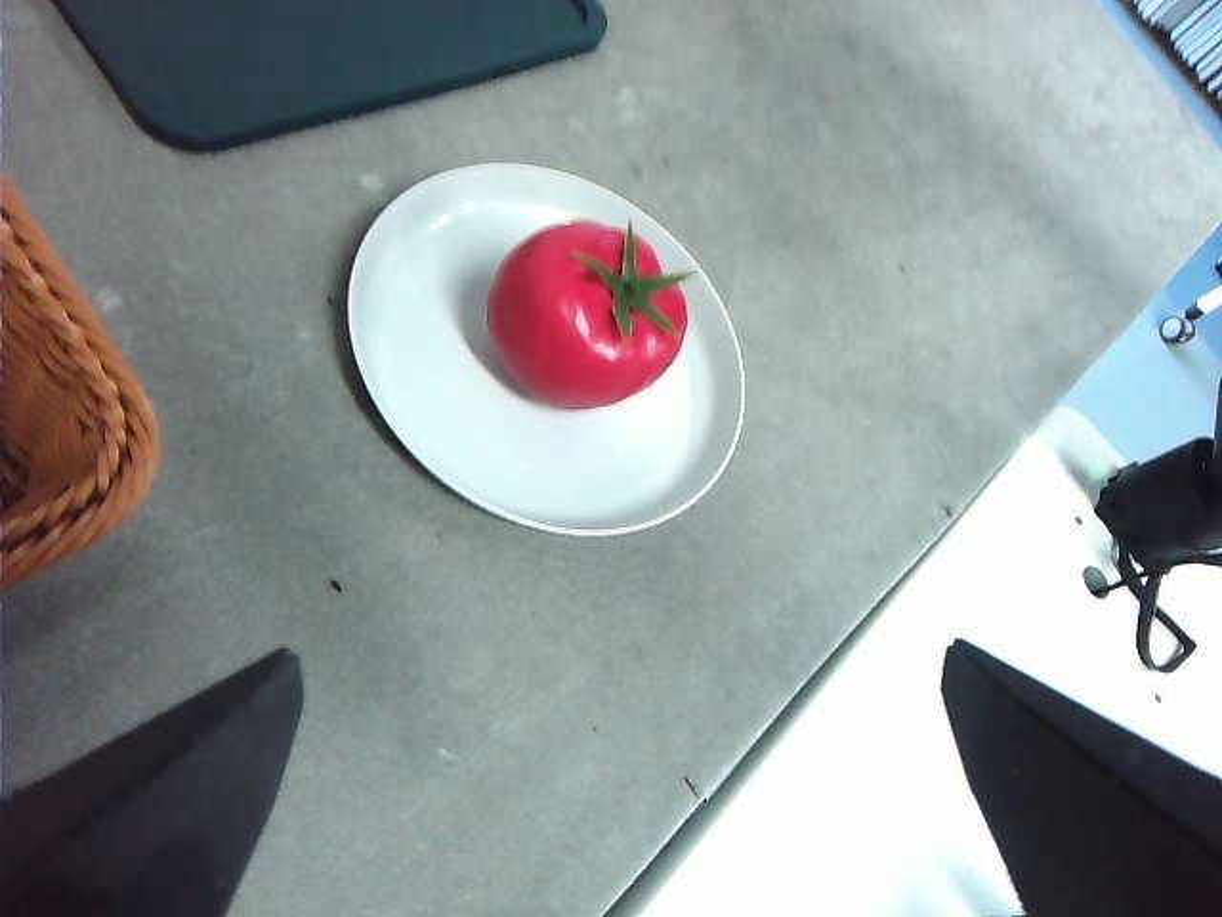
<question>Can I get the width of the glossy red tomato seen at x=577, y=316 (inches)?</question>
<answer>3.3 in, roughly.</answer>
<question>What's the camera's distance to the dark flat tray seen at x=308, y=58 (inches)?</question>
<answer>It's 15.8 in away.</answer>
